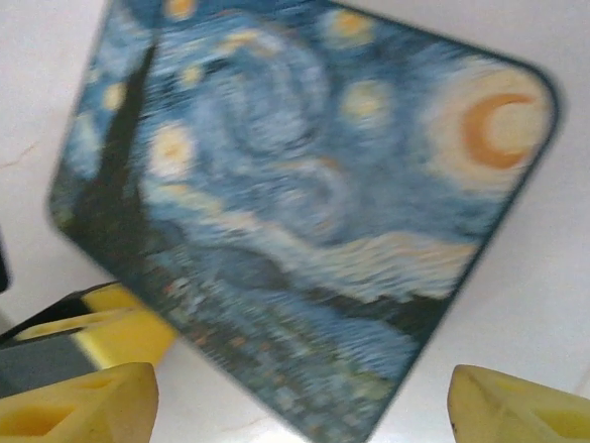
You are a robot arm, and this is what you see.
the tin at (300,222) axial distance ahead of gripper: 49 millimetres
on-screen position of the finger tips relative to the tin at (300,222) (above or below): below
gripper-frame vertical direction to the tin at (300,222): up
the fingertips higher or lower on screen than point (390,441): higher
